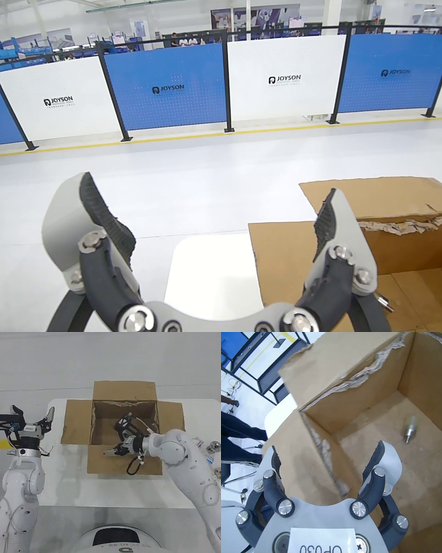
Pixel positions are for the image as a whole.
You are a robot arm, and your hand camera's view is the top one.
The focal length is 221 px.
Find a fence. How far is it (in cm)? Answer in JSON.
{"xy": [288, 83], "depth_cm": 271.5}
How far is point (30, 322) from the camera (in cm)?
105.5
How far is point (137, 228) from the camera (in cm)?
152.9
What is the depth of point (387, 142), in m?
2.453
